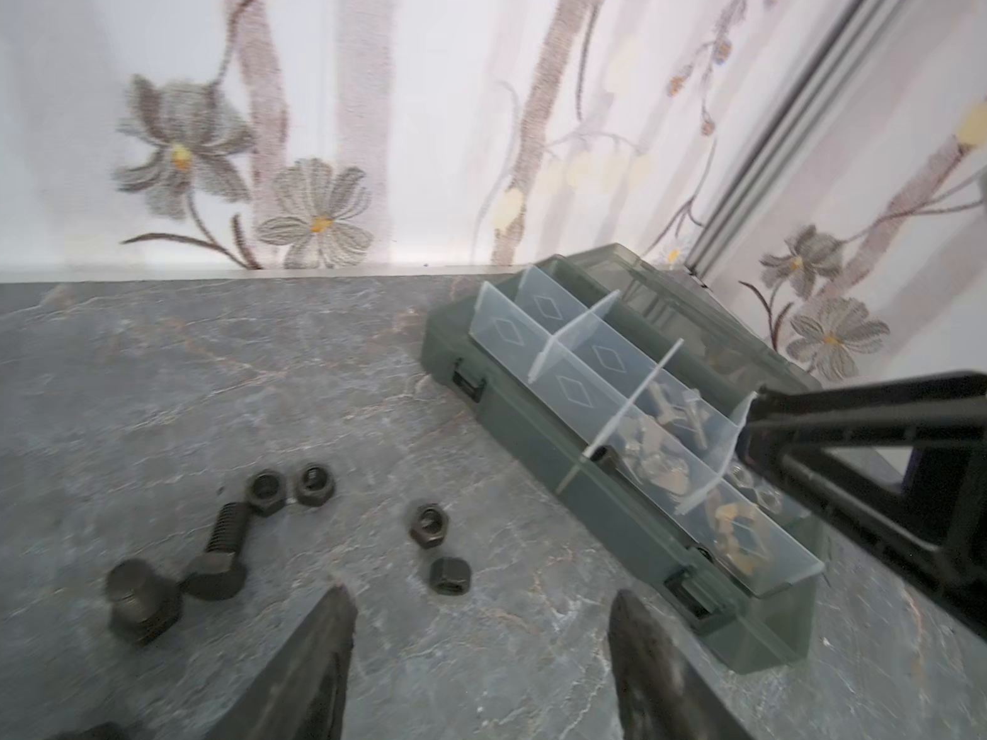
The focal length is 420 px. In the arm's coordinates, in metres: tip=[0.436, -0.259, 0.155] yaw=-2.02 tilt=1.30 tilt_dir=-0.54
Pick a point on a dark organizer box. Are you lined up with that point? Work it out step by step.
Dark organizer box: at (523, 412)
Where the gripper would land if lowered straight down: (378, 731)
Offset right in the picture ~ 0.064 m
Offset up in the picture ~ 0.154 m
Picture right, in the arm's axes = (cos(yaw), sin(yaw)) = (cos(-2.02), sin(-2.02)) = (-0.434, -0.901)
Picture up, in the arm's axes = (-sin(yaw), cos(yaw)) = (0.901, -0.434)
Move = offset right * picture right + offset up * picture up = 0.064 * (-0.434, -0.901) + 0.154 * (0.901, -0.434) = (0.111, -0.124) m
New position = tip + move = (0.436, -0.259) + (0.111, -0.124) = (0.547, -0.383) m
Length of the move = sqrt(0.111**2 + (-0.124)**2) = 0.166 m
Lined up (within 0.02 m)? 0.166 >= 0.02, so no
